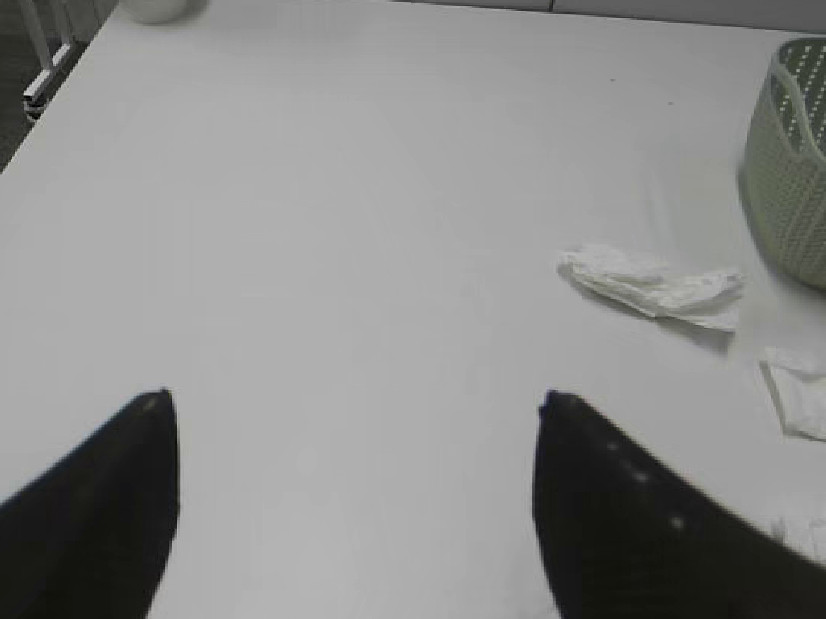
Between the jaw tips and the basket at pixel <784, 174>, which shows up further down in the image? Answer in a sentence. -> The jaw tips are further down in the image.
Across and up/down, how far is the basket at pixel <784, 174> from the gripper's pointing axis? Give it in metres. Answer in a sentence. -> To line the gripper up with the basket at pixel <784, 174> in its own frame, it should move 0.256 m to the right and 0.041 m down.
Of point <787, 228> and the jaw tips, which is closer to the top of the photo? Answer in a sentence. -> Point <787, 228> is nearer the top of the photo than the jaw tips.
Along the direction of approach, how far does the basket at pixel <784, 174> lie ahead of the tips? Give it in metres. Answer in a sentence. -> In the pointing direction, the distance still to close between the jaws and the basket at pixel <784, 174> is 0.334 m.
